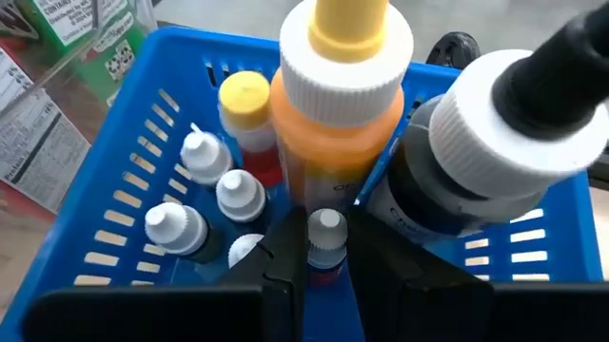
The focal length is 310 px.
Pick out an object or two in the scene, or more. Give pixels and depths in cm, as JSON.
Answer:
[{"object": "small bottle", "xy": [327, 242], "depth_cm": 9.5}, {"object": "blue bin", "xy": [114, 190], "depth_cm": 11.0}]

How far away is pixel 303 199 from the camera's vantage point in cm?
10.7

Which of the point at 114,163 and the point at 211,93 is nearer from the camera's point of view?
the point at 114,163

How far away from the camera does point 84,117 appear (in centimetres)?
14.1

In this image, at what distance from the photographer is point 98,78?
143 mm

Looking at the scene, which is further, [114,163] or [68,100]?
[68,100]

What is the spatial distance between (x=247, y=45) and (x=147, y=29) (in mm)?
71

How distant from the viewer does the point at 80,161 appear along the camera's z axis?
143 mm

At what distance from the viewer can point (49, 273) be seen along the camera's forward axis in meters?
0.09

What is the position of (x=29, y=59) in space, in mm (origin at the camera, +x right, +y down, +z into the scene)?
(-99, -40, 112)

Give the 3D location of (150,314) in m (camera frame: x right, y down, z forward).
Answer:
(-0.018, 0.017, 0.036)

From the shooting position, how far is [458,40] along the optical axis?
0.18 meters

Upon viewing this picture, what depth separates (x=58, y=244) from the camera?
92mm

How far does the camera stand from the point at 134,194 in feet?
0.39

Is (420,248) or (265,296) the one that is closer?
(265,296)

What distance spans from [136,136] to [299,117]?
0.08m

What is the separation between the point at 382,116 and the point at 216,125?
115mm

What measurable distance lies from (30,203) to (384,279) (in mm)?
139
